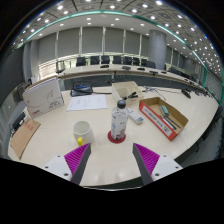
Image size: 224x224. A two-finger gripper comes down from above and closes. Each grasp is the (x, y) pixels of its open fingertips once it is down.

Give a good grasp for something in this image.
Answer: [[109, 107], [132, 109]]

